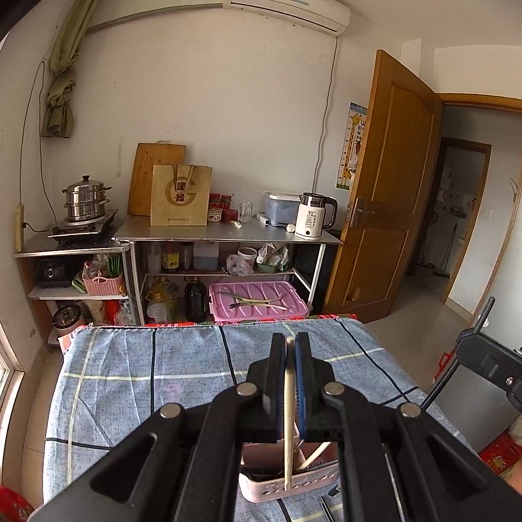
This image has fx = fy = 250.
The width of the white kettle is 0.21 metres.
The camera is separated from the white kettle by 1.25 metres.
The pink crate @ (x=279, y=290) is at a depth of 1.54 metres.
